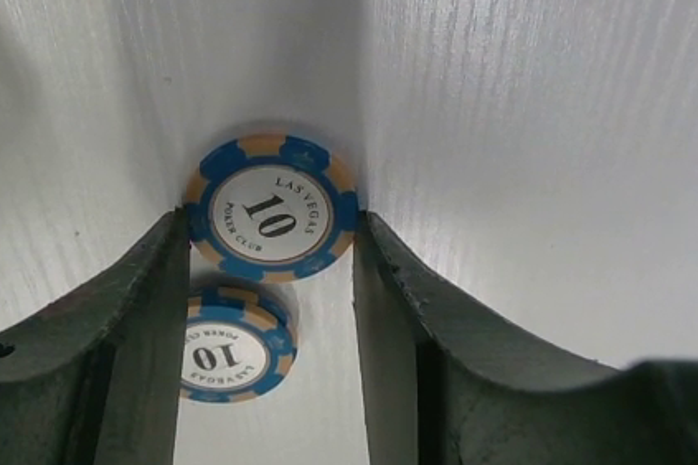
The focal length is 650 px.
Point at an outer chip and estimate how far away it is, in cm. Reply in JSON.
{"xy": [271, 201], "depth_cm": 14.0}
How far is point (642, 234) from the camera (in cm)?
15.3
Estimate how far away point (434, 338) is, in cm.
7.9
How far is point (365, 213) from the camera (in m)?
0.141
